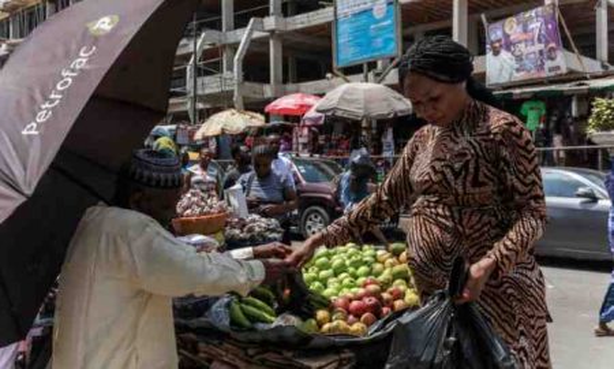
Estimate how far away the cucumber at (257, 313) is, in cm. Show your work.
Edges: (239, 305), (274, 321)
True span ~ 16.7 cm
Span in pixels = sqrt((274 - 239)**2 + (321 - 305)**2) = 38 px
Focal length ~ 740 px
Depth = focal length * true span / span in pixels = 740 * 16.7 / 38 = 325.2 cm
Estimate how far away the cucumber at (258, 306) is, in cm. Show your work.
Edges: (241, 299), (275, 315)
True span ~ 17.4 cm
Span in pixels = sqrt((275 - 241)**2 + (315 - 299)**2) = 38 px
Depth = focal length * true span / span in pixels = 740 * 17.4 / 38 = 338.8 cm
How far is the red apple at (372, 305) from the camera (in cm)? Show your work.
Edges: (373, 296), (373, 313)
True span ~ 9.6 cm
Span in pixels = 313 - 296 = 17 px
Depth = focal length * true span / span in pixels = 740 * 9.6 / 17 = 417.9 cm
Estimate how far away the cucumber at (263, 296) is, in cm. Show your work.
Edges: (250, 291), (277, 305)
True span ~ 14.8 cm
Span in pixels = sqrt((277 - 250)**2 + (305 - 291)**2) = 30 px
Depth = focal length * true span / span in pixels = 740 * 14.8 / 30 = 365.1 cm
